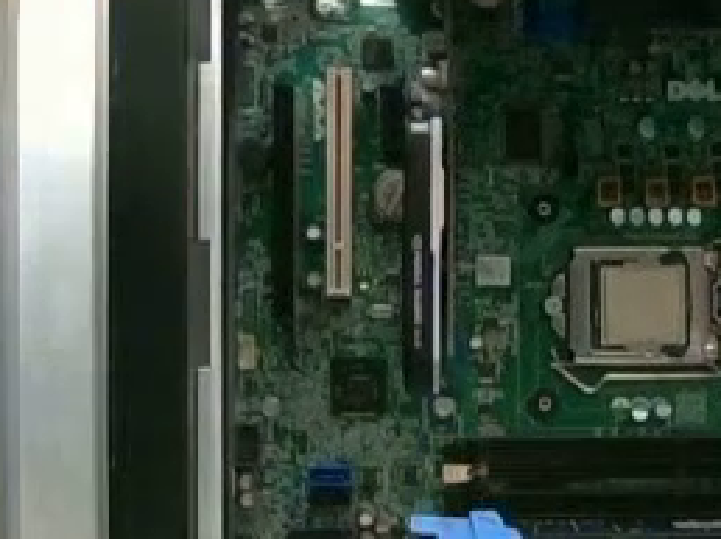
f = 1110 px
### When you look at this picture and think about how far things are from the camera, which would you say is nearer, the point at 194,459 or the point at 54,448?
the point at 194,459

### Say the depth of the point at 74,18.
45.8 cm

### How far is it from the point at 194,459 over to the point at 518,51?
23.0 cm

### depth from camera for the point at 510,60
43.2 cm

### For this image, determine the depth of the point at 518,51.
43.2 cm

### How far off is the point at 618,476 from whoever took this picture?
41.1 cm

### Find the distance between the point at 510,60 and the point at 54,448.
23.6 cm

